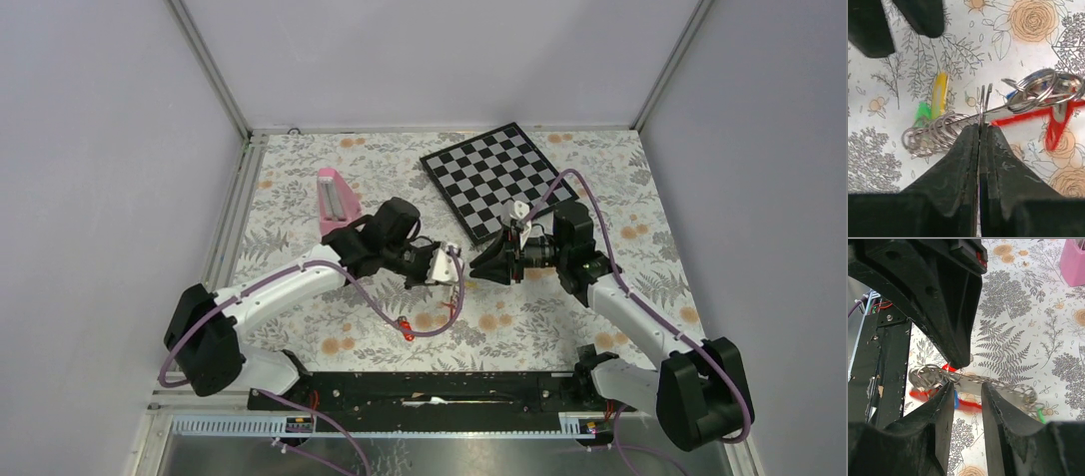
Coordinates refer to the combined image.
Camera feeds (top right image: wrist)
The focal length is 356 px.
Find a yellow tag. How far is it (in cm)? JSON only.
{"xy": [940, 93], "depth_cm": 31.6}
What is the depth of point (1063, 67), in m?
0.297
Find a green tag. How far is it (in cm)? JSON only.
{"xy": [924, 112], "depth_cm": 31.6}
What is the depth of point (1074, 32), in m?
0.297
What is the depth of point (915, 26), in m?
0.113
